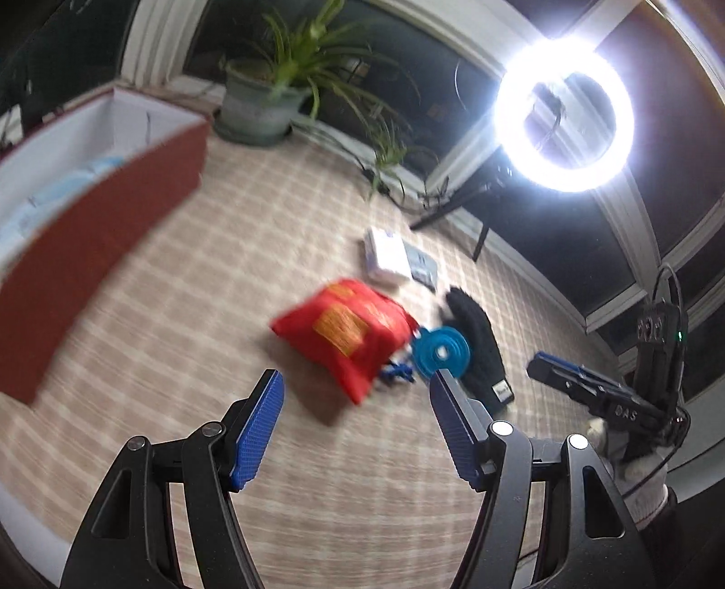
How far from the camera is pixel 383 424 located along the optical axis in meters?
0.25

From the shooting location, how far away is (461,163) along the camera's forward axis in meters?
0.48

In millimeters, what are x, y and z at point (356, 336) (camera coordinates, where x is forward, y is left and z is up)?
(233, 1, -30)

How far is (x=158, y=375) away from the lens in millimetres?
170

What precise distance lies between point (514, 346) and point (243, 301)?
1.487ft

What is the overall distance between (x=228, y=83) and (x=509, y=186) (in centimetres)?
47.8

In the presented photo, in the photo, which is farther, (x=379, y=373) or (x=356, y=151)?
(x=356, y=151)

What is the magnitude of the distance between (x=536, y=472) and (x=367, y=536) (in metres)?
0.20

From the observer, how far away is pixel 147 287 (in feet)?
0.65

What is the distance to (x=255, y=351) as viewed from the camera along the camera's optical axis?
226mm

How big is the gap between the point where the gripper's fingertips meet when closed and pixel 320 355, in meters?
0.10

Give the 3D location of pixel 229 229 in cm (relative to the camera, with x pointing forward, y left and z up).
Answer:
(27.5, 14.0, 7.8)

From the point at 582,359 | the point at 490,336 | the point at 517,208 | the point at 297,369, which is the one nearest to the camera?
the point at 297,369

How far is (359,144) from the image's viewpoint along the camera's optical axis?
50.7 centimetres

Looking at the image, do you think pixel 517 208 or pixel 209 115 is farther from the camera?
pixel 517 208

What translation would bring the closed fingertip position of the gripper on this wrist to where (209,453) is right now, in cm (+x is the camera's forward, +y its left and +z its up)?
(-6.9, 4.1, -0.7)

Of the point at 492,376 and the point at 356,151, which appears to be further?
the point at 356,151

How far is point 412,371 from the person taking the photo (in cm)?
28.5

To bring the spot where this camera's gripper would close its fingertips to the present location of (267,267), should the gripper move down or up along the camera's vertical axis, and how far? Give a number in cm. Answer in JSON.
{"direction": "up", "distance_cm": 7.0}

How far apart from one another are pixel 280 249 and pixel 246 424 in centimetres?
24.5

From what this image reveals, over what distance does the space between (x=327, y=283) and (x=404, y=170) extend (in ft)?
1.23

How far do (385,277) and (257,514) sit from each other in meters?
0.28

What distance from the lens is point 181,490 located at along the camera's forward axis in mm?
134

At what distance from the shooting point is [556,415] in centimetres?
42.3

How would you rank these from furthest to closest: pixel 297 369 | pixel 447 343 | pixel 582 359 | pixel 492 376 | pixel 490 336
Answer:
1. pixel 582 359
2. pixel 490 336
3. pixel 492 376
4. pixel 447 343
5. pixel 297 369

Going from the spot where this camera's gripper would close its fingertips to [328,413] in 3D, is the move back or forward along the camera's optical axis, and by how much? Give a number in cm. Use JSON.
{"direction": "forward", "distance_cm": 9.8}

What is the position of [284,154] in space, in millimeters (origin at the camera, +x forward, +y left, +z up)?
(402, 120, 240)
